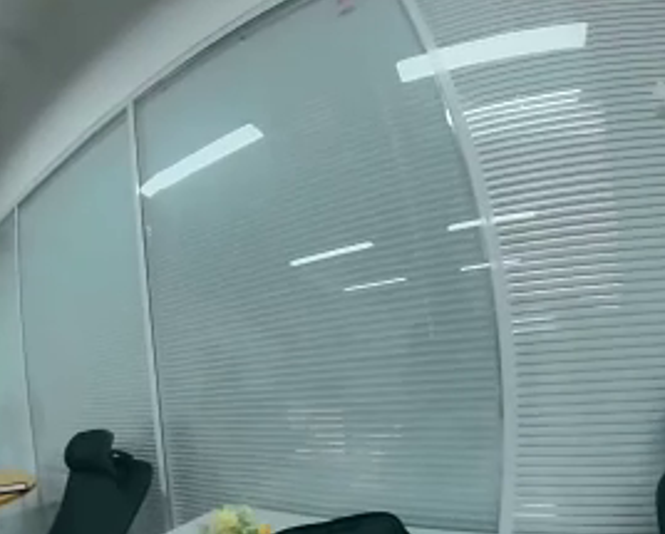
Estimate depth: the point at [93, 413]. 127.5 centimeters
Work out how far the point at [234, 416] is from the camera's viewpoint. 106.4 centimeters
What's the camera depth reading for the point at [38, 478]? 135.6 centimeters
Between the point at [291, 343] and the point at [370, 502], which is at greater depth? the point at [291, 343]
